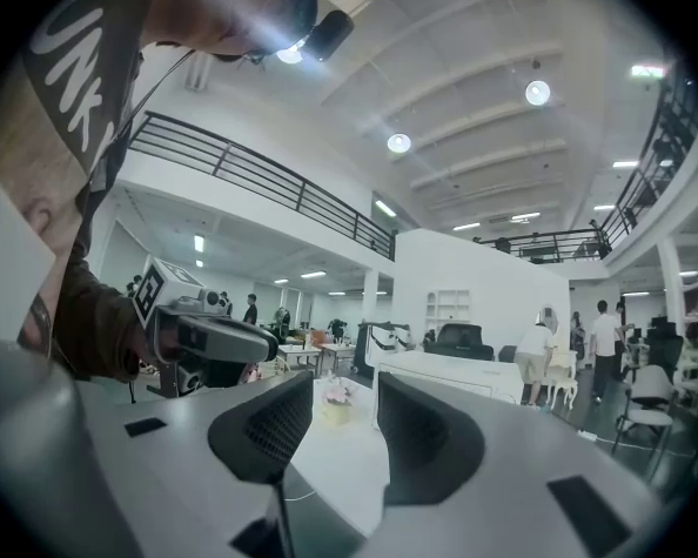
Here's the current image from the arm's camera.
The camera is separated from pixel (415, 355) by 2 ft.
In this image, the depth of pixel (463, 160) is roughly 14 ft.
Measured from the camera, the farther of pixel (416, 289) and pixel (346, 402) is pixel (416, 289).
